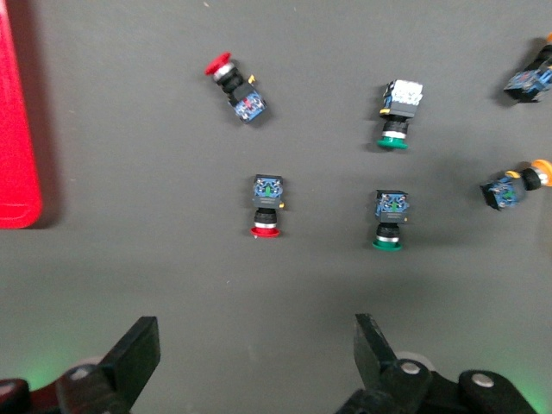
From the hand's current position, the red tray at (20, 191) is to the left.
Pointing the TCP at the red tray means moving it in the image up.
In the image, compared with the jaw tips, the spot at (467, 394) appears lower.
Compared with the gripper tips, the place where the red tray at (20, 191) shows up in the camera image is higher.
